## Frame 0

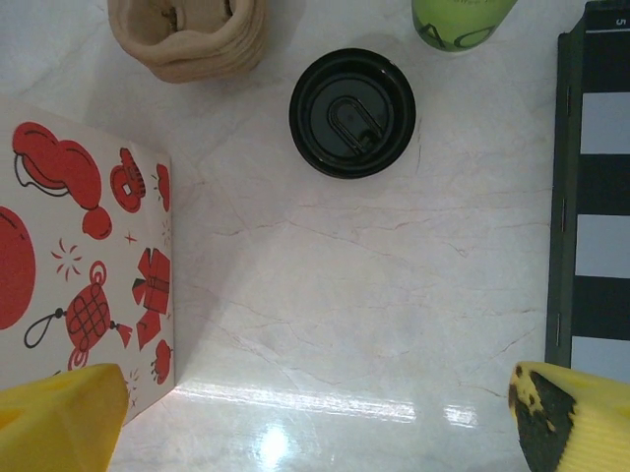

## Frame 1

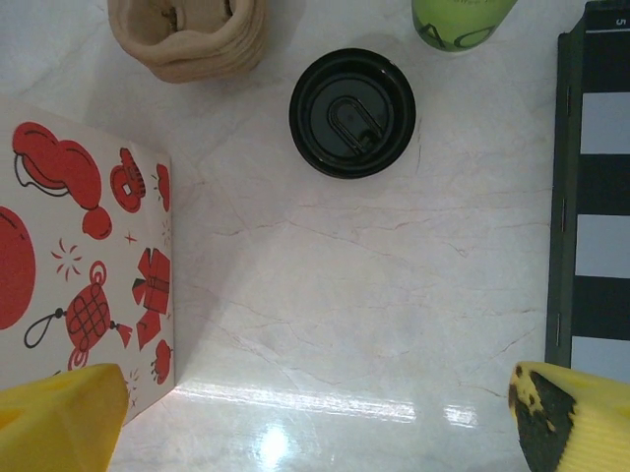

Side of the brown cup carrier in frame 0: left.
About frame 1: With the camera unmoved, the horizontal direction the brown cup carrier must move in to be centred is right.
